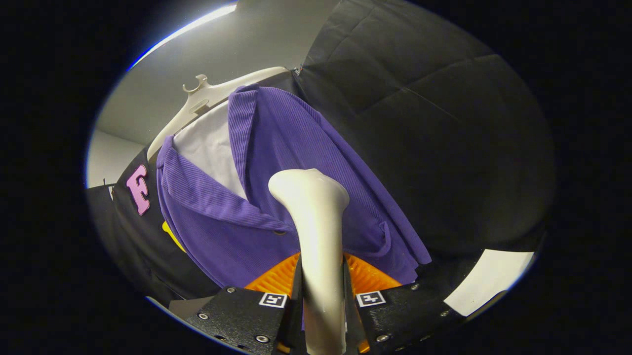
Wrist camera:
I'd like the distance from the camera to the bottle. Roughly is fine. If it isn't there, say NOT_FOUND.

NOT_FOUND

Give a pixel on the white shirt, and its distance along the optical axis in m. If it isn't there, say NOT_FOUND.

210,147, 0.22m

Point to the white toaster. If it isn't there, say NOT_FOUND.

NOT_FOUND

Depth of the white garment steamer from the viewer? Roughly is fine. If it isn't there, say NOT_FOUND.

The white garment steamer lies at roughly 0.11m from the camera.

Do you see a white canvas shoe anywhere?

No.

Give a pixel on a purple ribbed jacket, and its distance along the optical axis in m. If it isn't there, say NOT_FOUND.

286,158, 0.22m

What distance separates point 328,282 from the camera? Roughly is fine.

Measured from the camera, point 328,282 is 0.09m away.

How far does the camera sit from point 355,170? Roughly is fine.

Point 355,170 appears at a camera distance of 0.24m.

